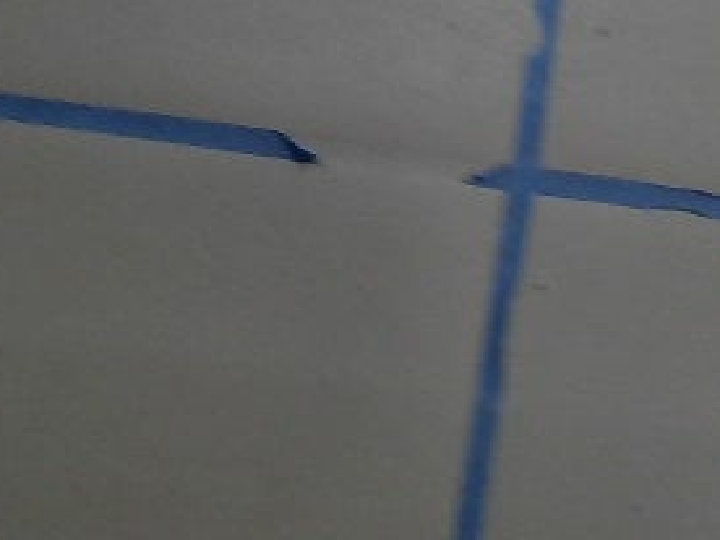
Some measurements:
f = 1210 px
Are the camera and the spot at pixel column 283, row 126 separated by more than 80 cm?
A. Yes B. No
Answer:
B. No
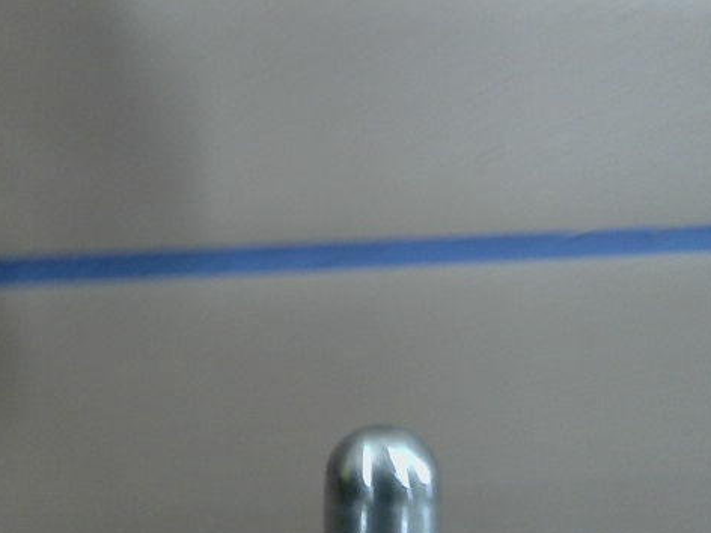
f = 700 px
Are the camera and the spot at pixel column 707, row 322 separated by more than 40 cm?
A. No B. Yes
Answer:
A. No
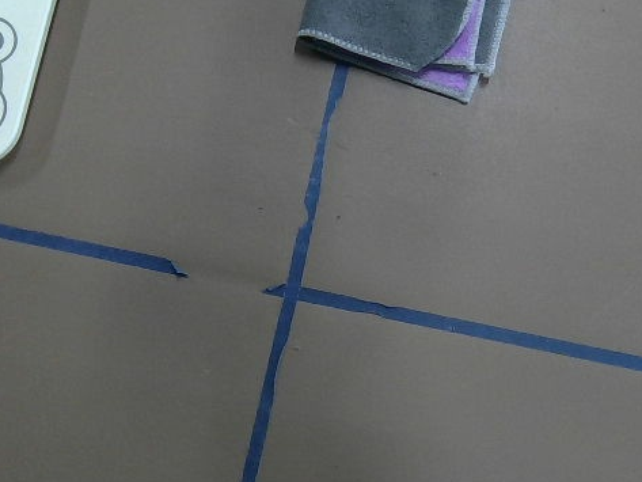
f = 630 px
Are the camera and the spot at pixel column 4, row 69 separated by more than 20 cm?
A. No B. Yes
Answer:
B. Yes
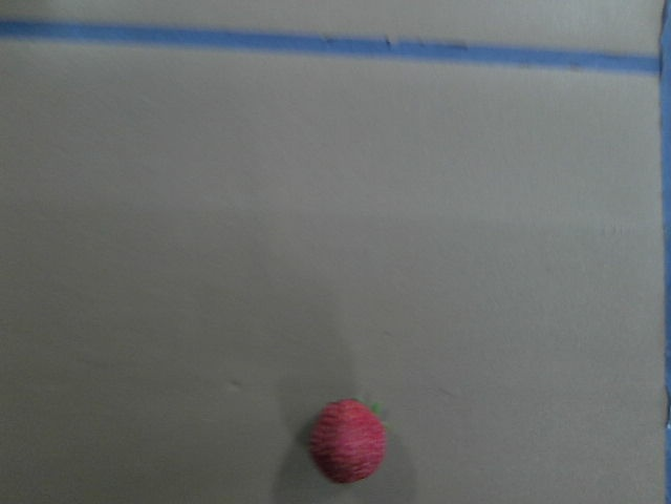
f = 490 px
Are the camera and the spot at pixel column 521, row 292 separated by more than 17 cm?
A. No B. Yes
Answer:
B. Yes
